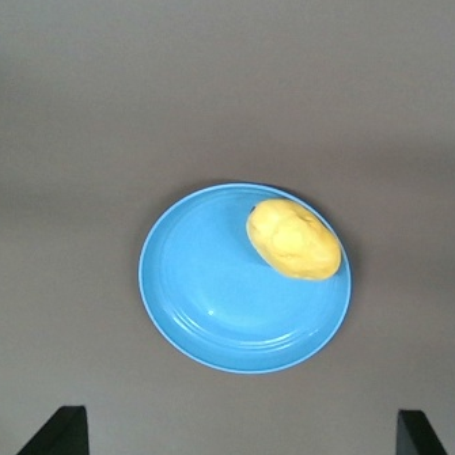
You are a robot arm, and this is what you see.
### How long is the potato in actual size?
About 3.5 inches.

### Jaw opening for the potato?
About 2.2 inches.

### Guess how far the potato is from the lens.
About 17.1 inches.

